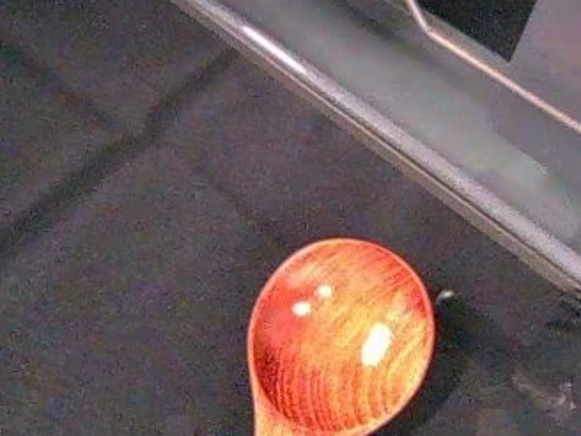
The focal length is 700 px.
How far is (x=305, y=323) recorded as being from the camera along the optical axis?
0.808 feet

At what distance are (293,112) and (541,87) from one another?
0.373 feet

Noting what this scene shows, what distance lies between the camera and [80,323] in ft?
0.861

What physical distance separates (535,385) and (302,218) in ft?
0.349

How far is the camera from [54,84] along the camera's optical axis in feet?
1.004

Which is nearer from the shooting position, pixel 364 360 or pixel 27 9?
pixel 364 360

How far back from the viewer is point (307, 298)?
0.246 meters

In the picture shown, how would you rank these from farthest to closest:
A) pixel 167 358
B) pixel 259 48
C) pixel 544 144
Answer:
pixel 259 48, pixel 167 358, pixel 544 144

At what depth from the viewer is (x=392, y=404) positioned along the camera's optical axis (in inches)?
9.21

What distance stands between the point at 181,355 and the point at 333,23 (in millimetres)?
161

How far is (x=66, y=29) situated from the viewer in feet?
1.049

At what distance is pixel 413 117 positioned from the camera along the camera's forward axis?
0.956 ft

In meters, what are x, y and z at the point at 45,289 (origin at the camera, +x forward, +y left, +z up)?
(0.267, 0.093, -0.027)

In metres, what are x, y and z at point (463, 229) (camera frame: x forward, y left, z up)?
(0.279, -0.069, -0.004)

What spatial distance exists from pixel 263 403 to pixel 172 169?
107 mm

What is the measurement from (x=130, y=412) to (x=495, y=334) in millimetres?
136

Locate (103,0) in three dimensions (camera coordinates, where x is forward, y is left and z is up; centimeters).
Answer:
(32.8, 8.9, 10.4)

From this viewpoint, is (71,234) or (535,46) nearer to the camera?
(535,46)

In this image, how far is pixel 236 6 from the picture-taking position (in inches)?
12.38

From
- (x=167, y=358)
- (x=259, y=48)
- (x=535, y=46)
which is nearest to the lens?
(x=535, y=46)

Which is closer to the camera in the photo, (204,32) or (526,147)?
(526,147)

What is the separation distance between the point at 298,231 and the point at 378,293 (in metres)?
0.048

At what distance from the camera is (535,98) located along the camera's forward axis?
0.210 metres
